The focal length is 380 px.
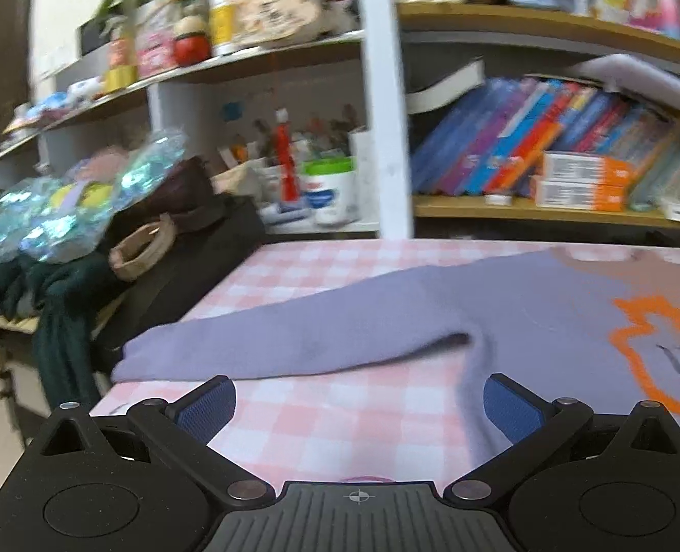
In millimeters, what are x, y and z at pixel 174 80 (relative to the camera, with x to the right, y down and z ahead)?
(-308, -360, 594)

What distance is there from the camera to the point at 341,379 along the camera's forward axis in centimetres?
26.6

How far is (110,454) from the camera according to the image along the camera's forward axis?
0.204 feet

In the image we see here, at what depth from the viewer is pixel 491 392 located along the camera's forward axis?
0.12 metres

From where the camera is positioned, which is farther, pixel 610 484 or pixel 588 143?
pixel 588 143

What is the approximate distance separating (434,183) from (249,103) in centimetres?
48.0

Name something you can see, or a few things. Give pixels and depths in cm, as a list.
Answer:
- pink checked table [361, 424]: 22.3 cm

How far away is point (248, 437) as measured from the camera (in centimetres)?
21.9

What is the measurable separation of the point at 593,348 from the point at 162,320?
0.40m

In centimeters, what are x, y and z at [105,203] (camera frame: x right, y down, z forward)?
(-29.4, -9.1, 41.0)

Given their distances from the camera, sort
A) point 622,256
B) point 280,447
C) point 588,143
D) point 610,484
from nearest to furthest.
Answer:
point 610,484 → point 280,447 → point 622,256 → point 588,143

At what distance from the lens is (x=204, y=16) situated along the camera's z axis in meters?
0.52

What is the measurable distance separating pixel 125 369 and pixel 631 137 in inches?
28.79

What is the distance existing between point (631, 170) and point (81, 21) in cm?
138.9

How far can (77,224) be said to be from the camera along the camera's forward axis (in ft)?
1.09

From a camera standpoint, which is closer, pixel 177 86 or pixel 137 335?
pixel 137 335

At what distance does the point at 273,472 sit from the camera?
193 millimetres

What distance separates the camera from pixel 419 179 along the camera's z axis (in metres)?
0.57
